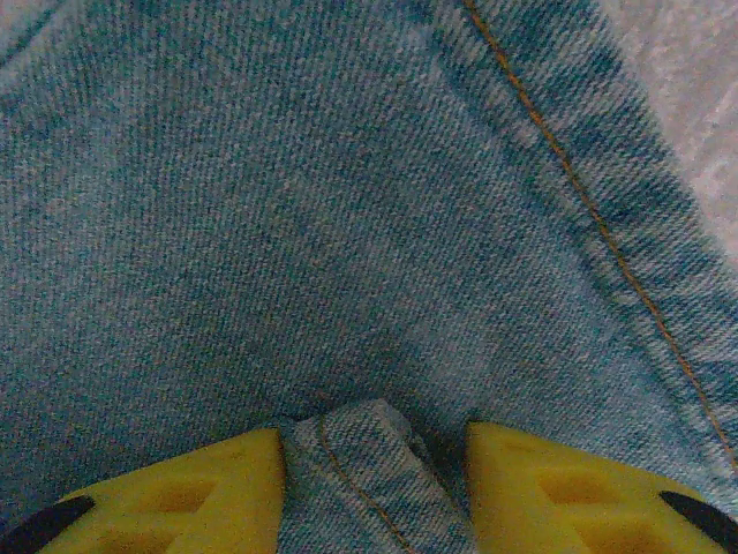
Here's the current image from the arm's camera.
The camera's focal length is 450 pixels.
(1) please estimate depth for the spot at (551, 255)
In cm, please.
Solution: about 8.1 centimeters
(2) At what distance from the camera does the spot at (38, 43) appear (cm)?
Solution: about 6.9 centimeters
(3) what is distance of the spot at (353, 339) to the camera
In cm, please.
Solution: about 8.6 centimeters
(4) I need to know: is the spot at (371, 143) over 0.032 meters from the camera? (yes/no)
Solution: yes
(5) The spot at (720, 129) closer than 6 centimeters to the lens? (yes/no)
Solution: no
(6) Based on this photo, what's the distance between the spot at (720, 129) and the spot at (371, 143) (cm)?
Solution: about 5.7 centimeters
